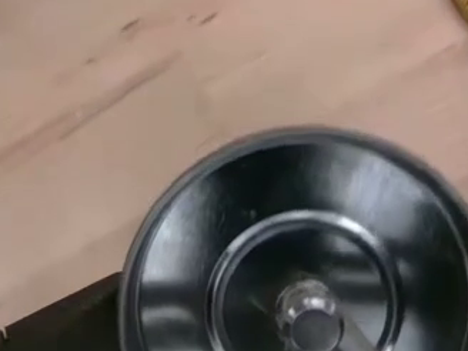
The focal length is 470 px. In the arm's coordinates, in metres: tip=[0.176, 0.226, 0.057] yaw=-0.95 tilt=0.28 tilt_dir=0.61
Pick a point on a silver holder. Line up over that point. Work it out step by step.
Silver holder: at (304, 308)
Spot straight below the gripper: (302, 289)
Error right in the image ≈ -0.003 m
Error up in the image ≈ 0.003 m
Image right, in the arm's axes = (cos(yaw), sin(yaw)) = (cos(-0.95), sin(-0.95)) = (0.582, -0.813)
Image up, in the arm's axes = (-sin(yaw), cos(yaw)) = (0.813, 0.582)
Move = error right · image right + error up · image up = -0.003 · (0.582, -0.813) + 0.003 · (0.813, 0.582) = (0.001, 0.004) m
Target = tip + move = (0.176, 0.226) + (0.001, 0.004) = (0.177, 0.230) m
Length of the move = √(0.001² + 0.004²) = 0.004 m
Lined up before the move (within 0.02 m)? 0.004 < 0.02, so yes
